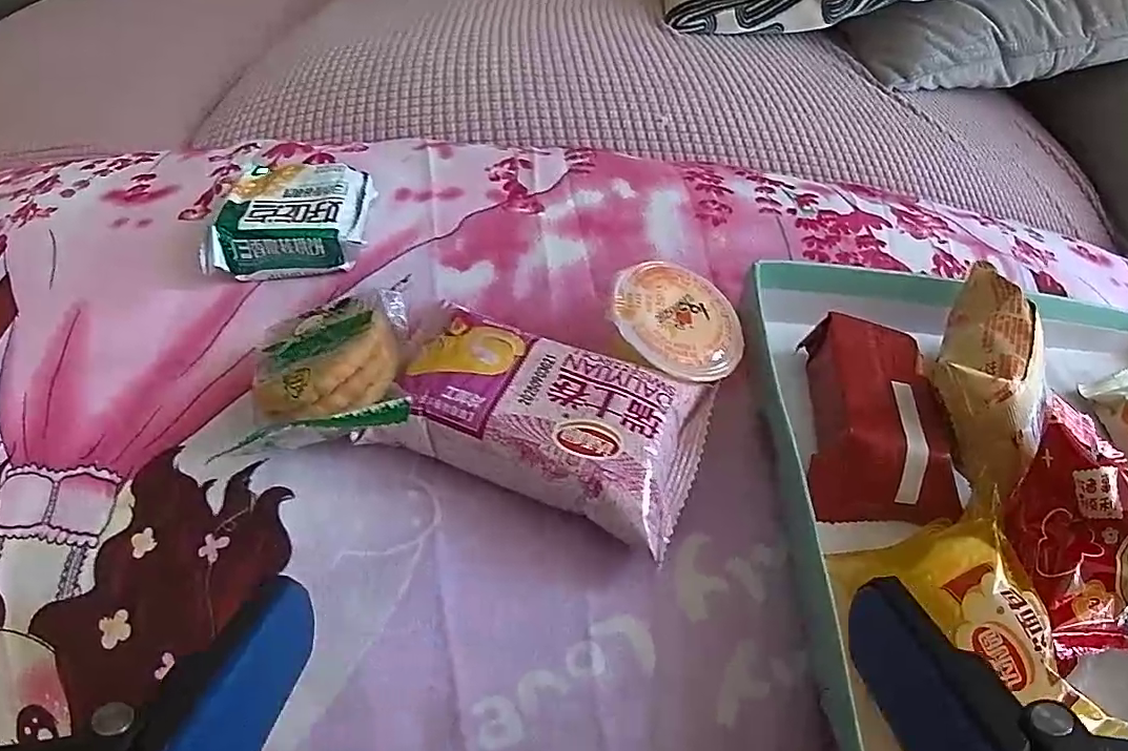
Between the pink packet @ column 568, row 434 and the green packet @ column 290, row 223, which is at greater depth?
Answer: the green packet
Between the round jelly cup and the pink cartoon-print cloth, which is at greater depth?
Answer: the round jelly cup
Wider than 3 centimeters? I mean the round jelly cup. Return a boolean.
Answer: true
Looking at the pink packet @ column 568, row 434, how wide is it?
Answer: 4.7 centimeters
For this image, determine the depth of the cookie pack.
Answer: 17.9 centimeters
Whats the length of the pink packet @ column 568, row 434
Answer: 9.3 centimeters
